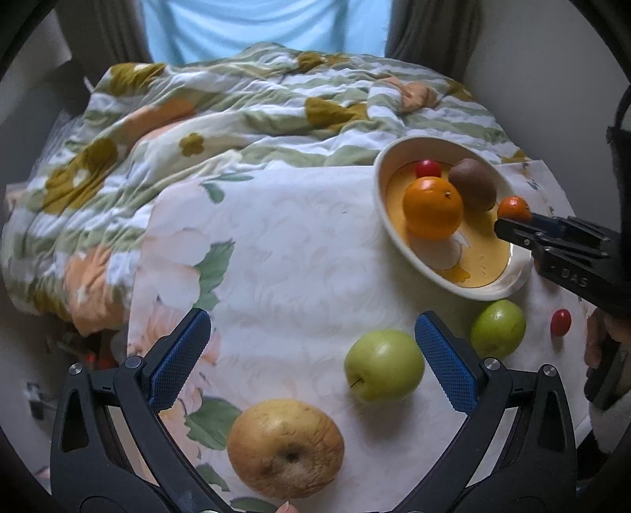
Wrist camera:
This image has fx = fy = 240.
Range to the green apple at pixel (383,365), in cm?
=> Maybe 12.5 cm.
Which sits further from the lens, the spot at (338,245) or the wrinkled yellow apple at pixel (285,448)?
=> That would be the spot at (338,245).
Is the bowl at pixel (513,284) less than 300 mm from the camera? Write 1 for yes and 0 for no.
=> 1
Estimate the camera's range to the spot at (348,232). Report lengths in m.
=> Maybe 0.222 m.
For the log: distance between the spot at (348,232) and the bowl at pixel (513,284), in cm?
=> Roughly 16.8 cm.
